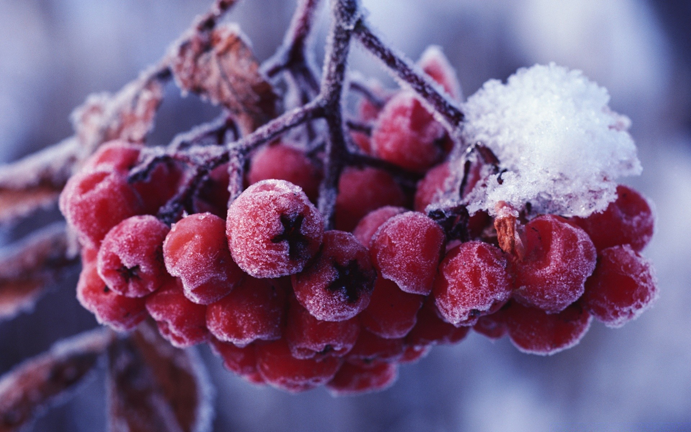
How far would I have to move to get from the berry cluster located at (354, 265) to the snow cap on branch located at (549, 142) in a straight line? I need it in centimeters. That's roughly 2.3 cm.
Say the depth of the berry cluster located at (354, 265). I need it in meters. The berry cluster located at (354, 265) sits about 0.054 m away.
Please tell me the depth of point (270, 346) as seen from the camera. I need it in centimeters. Depth: 6.2 cm.
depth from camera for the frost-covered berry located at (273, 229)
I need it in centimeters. Maybe 5.0 cm.
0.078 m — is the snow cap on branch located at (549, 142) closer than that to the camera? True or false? true
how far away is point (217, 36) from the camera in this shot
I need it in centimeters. Roughly 7.6 cm from the viewpoint.
